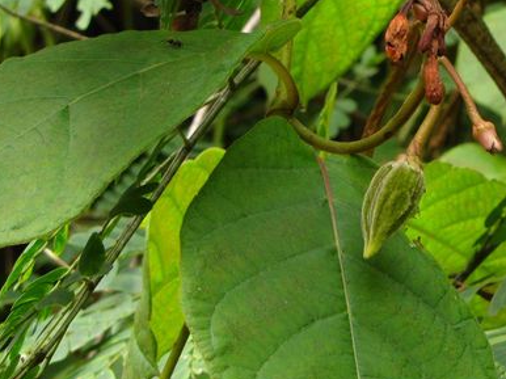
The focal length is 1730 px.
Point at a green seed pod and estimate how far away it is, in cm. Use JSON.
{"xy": [391, 201], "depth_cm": 50.6}
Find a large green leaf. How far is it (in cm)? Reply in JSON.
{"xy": [330, 335], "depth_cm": 49.6}
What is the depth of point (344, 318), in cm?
50.1
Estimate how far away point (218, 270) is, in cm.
49.7
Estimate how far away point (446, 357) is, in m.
0.505
